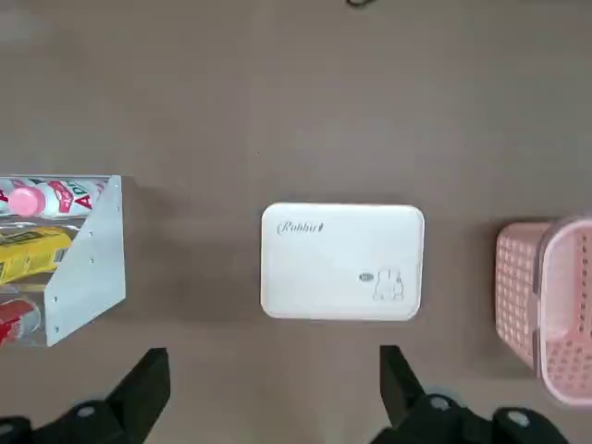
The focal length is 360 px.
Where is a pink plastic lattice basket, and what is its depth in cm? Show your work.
Location: (543, 304)
Edges: (543, 223), (543, 384)
Apparent size = 384 − 223 = 161 px
Real size ≈ 24.7 cm
Distance = focal length × real size ÷ apparent size = 360 × 24.7 ÷ 161 = 55.2 cm
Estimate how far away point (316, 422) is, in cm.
72.3
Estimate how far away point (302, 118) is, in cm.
66.2
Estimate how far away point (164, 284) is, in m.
0.69
